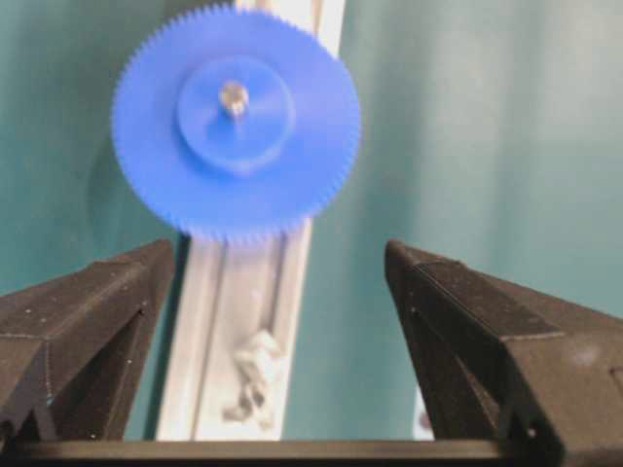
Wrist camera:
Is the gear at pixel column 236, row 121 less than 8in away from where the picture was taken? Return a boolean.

False

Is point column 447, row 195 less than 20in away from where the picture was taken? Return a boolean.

True

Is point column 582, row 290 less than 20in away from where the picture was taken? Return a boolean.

True

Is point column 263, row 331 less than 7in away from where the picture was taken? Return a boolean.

False

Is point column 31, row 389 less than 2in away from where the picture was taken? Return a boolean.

False

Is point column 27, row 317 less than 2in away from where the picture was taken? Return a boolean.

False

